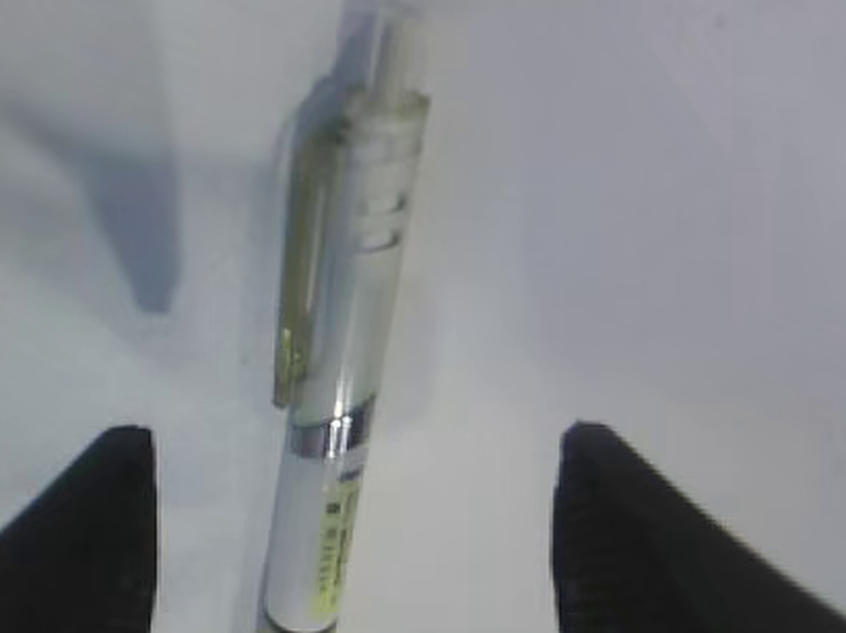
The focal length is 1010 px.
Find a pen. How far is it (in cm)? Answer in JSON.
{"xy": [351, 172], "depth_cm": 12.4}
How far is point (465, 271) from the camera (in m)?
0.14
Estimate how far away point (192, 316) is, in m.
0.14
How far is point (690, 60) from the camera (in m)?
0.13
